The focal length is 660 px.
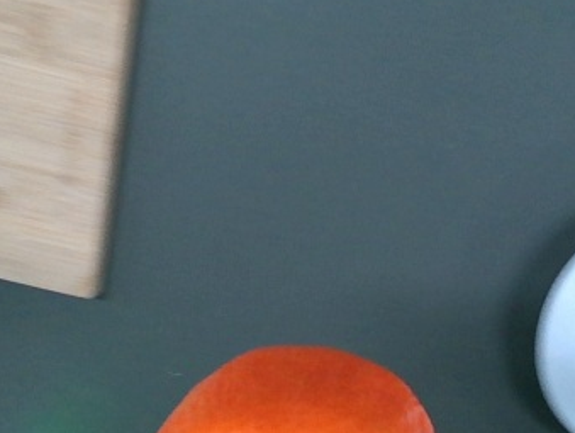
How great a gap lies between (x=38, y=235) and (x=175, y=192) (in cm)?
10.8

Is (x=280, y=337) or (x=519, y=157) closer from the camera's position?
(x=519, y=157)

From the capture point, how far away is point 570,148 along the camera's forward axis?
1.486ft

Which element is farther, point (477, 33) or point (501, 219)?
point (501, 219)

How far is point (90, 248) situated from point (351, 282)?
0.646 ft

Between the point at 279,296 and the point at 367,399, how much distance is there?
14.77 inches

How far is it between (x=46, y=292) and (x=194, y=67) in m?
0.212

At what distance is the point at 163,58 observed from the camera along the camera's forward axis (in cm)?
47.0

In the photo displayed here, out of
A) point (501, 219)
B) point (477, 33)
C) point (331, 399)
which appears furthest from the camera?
point (501, 219)

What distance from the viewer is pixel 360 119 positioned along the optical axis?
465 mm

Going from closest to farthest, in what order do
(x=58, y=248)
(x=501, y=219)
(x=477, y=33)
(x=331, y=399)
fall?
1. (x=331, y=399)
2. (x=477, y=33)
3. (x=501, y=219)
4. (x=58, y=248)

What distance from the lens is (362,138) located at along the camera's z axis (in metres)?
0.468

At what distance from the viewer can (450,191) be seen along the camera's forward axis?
470 mm

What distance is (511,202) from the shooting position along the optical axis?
0.467 metres

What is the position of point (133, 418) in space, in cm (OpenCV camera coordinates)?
(-12.7, 16.8, 54.7)

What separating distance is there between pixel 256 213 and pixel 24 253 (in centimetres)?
17.9

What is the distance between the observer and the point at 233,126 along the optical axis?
1.564ft

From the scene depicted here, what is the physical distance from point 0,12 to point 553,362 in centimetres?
45.2

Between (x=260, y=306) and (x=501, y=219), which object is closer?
(x=501, y=219)

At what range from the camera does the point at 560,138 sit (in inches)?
17.78

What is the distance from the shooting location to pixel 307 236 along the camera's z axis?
19.31 inches

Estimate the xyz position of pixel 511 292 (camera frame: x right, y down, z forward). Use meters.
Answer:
(0.170, 0.058, 0.484)

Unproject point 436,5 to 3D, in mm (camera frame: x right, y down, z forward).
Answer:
(100, -140, 440)
